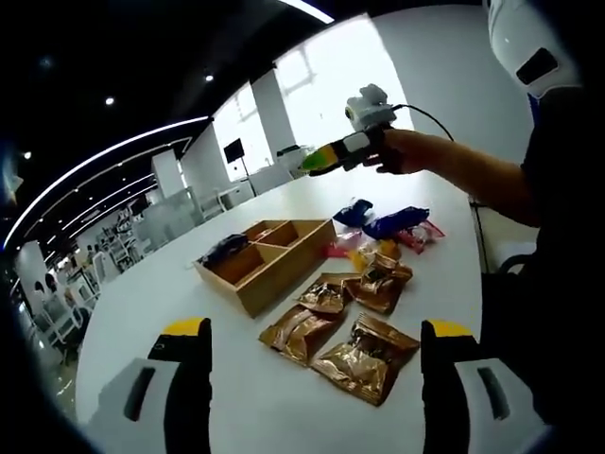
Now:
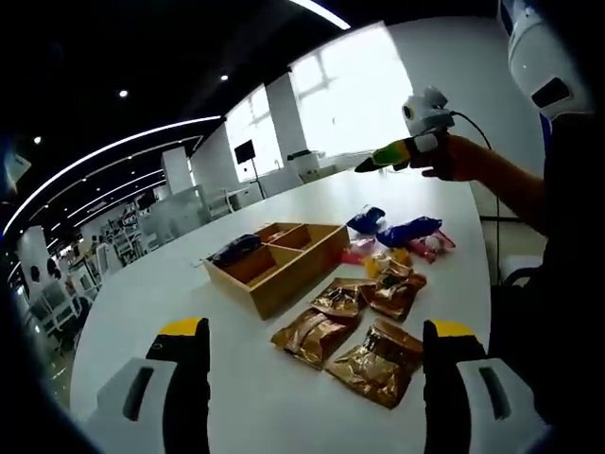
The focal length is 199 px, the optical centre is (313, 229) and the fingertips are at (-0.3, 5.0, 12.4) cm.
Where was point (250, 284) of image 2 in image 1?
[237, 283]
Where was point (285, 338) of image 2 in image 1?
[271, 335]
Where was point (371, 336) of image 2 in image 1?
[356, 331]
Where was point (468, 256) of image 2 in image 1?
[457, 245]
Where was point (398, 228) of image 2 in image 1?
[384, 219]
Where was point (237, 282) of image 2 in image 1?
[224, 282]
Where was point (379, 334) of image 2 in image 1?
[365, 330]
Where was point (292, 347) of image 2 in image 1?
[279, 345]
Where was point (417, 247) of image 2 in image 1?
[405, 238]
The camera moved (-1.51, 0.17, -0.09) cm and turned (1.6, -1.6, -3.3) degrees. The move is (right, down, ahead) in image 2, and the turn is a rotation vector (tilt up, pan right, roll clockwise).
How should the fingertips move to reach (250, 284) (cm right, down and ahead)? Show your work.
In image 1: (237, 283)
Lens distortion: small
Corrected for the turn = (237, 283) rotated by (-1.6, 1.6, 3.3) degrees = (240, 284)
Shift in x = 240 − 250 = -10 px
Pixels from centre = 240 − 313 = -73 px
Depth = (focal length × move right − pixels from centre × move ahead) ÷ shift = (199 × (-1.51) − (-73) × (-0.09)) ÷ (-10) = (-300.49 − 6.57) ÷ (-10) = -307.06 ÷ (-10) = 30.7 cm
Right of the camera ≈ -10.4 cm
Down from the camera ≈ 8.9 cm
Offset = (right, down, depth) − fingertips = (-10.4, 8.9, 30.7) − (-0.3, 5.0, 12.4) = (-10.1, 3.9, 18.3) cm
Is that point where the fingertips would close? no
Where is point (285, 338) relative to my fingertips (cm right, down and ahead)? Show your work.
In image 1: (271, 335)
Lens distortion: too large to triangulate
Depth ≈ 17.6 cm
Right of the camera ≈ -2.8 cm
Down from the camera ≈ 10.8 cm
Offset = (right, down, depth) − fingertips = (-2.8, 10.8, 17.6) − (-0.3, 5.0, 12.4) = (-2.5, 5.8, 5.2) cm
Is that point where the fingertips would close? no
